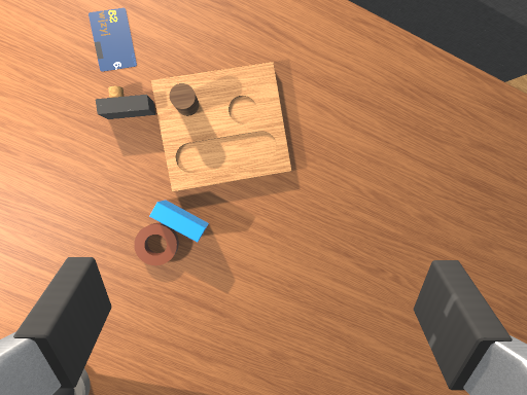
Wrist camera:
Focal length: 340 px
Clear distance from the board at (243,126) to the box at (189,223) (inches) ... 0.7
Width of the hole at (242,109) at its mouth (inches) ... 1.7
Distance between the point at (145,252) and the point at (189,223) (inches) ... 3.6
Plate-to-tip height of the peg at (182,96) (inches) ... 1.9
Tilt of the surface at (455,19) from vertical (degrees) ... 0
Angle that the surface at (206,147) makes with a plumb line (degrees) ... 90
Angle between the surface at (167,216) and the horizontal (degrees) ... 0
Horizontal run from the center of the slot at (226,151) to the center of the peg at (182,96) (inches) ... 3.5
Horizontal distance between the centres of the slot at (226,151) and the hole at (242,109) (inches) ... 2.6
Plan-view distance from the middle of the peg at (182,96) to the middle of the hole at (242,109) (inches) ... 3.2
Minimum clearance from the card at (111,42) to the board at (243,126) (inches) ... 1.4
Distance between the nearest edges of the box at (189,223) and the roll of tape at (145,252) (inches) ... 0.4
